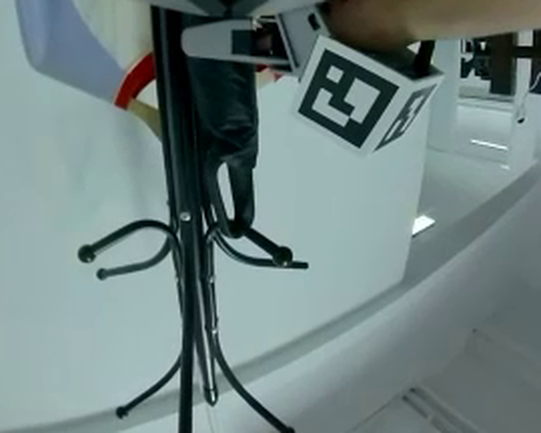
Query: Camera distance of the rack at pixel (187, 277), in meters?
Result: Roughly 0.37 m from the viewpoint.
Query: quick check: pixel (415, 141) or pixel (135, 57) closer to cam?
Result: Pixel (135, 57) is closer to the camera.
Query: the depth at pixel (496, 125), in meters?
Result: Close to 3.36 m.
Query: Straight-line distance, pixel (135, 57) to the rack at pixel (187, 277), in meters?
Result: I get 0.30 m.
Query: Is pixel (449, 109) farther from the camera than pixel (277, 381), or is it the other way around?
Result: Pixel (449, 109), by depth.
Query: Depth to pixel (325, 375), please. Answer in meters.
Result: Somewhere near 1.45 m.
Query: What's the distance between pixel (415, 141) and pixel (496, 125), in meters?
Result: 3.27 m or so.
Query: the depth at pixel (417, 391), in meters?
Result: I'd estimate 2.37 m.
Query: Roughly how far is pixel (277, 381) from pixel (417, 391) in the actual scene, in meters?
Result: Looks like 1.88 m.
